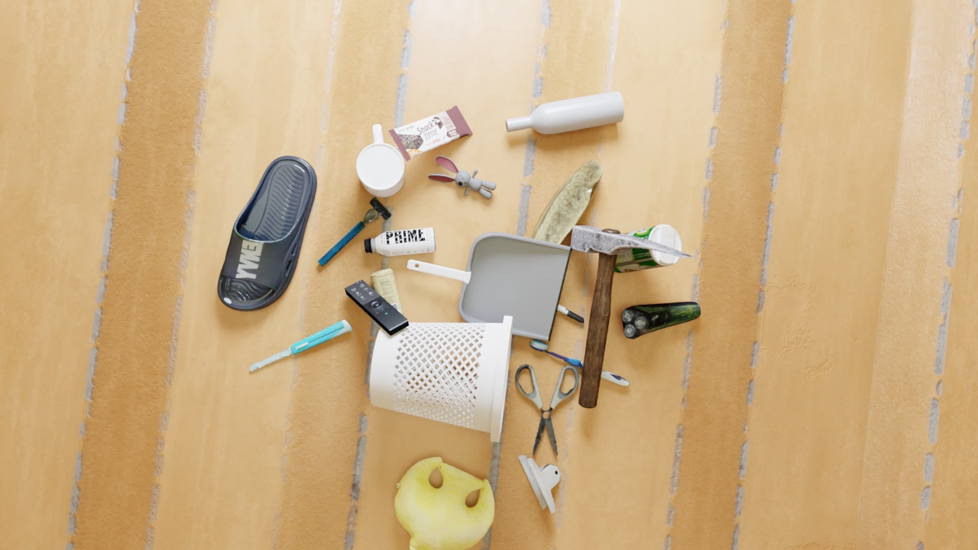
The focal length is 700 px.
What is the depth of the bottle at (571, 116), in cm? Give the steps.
Opposite edges: (506, 125), (624, 105)
Actual size parallel to the image plane ≈ 20.1 cm
Apparent size = √((624 - 506)² + (125 - 105)²) = 120 px
Distance from the camera = focal length × actual size / apparent size = 700 × 20.1 / 120 = 117.3 cm
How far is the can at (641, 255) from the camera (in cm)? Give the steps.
Opposite edges: (616, 257), (681, 247)
Actual size parallel to the image plane ≈ 10.8 cm
Apparent size = √((681 - 616)² + (257 - 247)²) = 66 px
Distance from the camera = focal length × actual size / apparent size = 700 × 10.8 / 66 = 114.5 cm
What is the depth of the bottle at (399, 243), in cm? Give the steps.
Opposite edges: (364, 245), (434, 240)
Actual size parallel to the image plane ≈ 11.7 cm
Apparent size = √((434 - 364)² + (245 - 240)²) = 70 px
Distance from the camera = focal length × actual size / apparent size = 700 × 11.7 / 70 = 117.0 cm
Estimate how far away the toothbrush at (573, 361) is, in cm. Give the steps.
Opposite edges: (530, 342), (629, 384)
Actual size parallel to the image plane ≈ 18.3 cm
Apparent size = √((629 - 530)² + (384 - 342)²) = 108 px
Distance from the camera = focal length × actual size / apparent size = 700 × 18.3 / 108 = 118.6 cm
